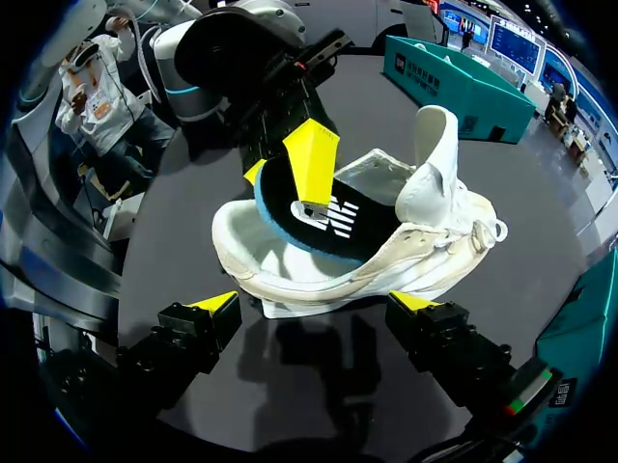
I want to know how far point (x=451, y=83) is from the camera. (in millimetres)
approx. 250 millimetres
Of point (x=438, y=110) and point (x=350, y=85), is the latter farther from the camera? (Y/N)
Y
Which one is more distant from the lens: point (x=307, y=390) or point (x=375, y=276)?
point (x=307, y=390)
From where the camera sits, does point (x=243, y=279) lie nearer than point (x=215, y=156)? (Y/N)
Y
